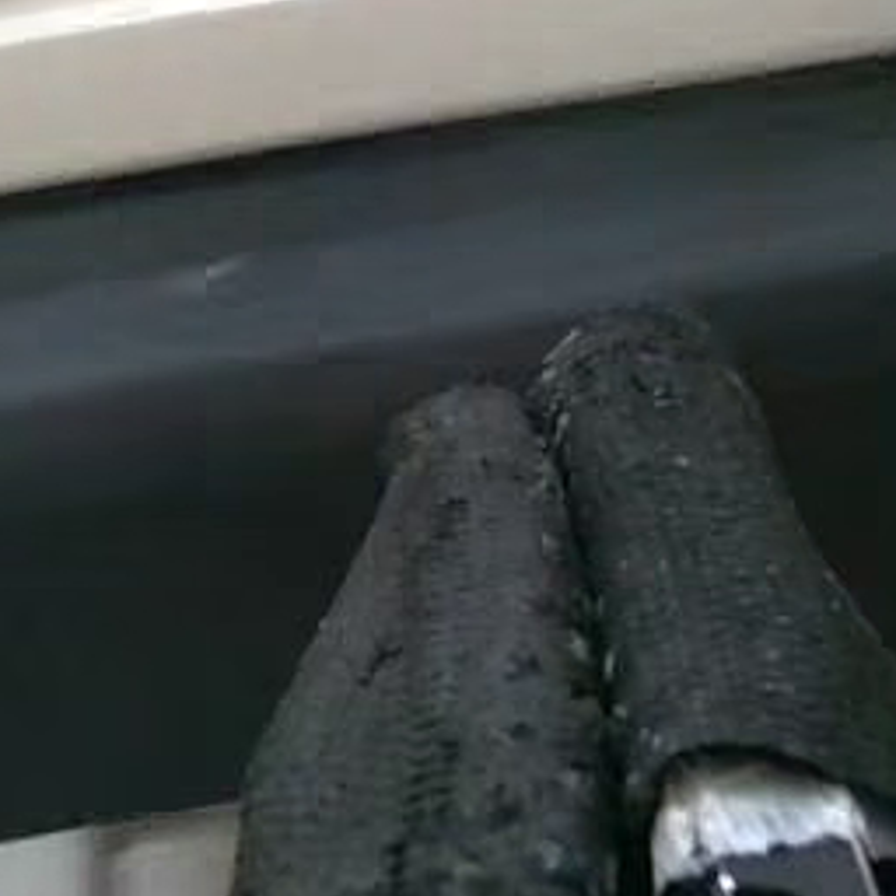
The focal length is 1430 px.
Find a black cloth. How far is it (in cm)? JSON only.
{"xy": [425, 848], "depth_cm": 5.7}
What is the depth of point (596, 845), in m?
0.057
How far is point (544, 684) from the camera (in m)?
0.063
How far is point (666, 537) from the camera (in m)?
0.070
